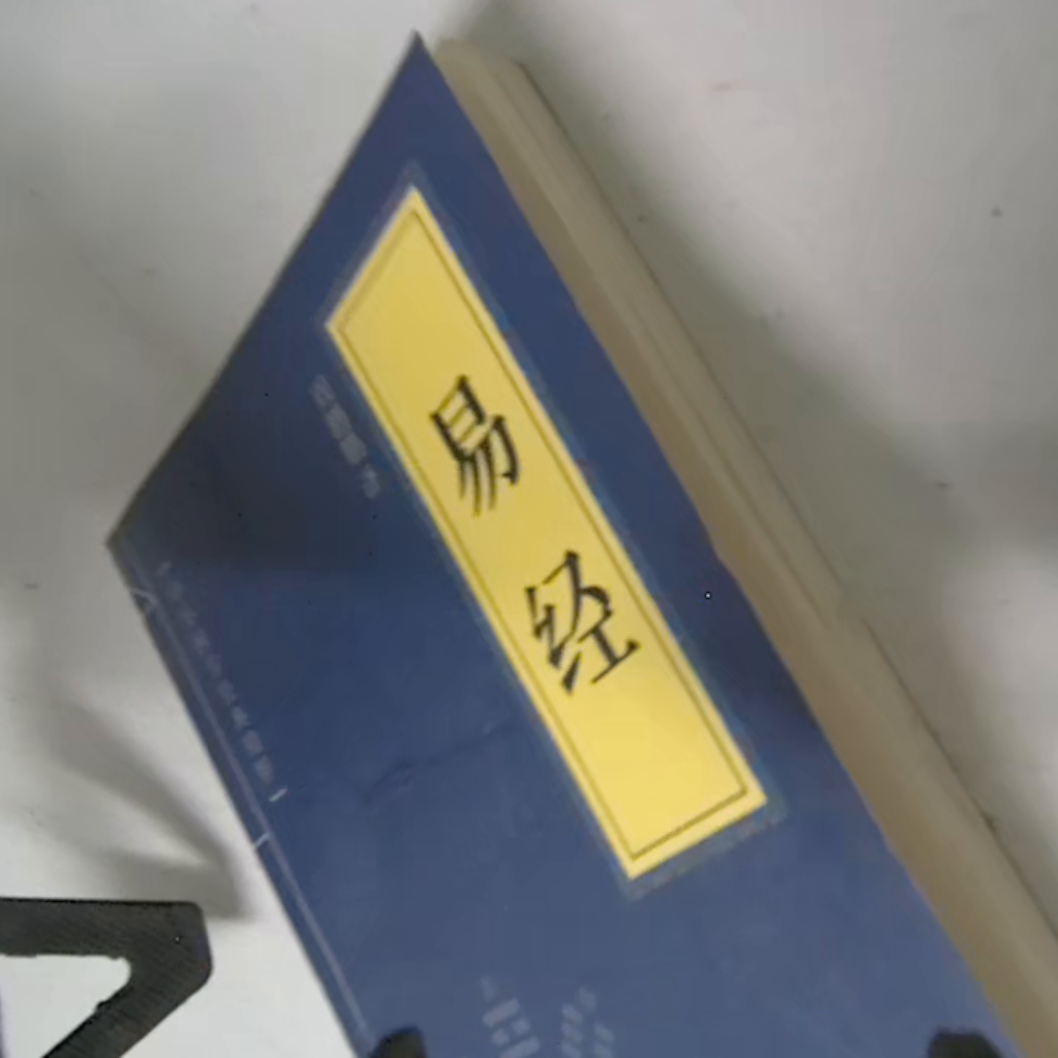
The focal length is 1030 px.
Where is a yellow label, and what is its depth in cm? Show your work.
Location: (572, 612)
Edges: (367, 257), (701, 842)
Size in the image = sqrt((701 - 367)^2 + (842 - 257)^2) = 674 px
Physical size: about 9.2 cm
Depth = focal length * physical size / size in the image = 1030 * 9.2 / 674 = 14.1 cm
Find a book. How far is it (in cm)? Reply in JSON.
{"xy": [623, 841], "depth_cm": 14.4}
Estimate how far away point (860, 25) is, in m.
0.127
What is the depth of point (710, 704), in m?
0.133
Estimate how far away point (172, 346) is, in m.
0.202
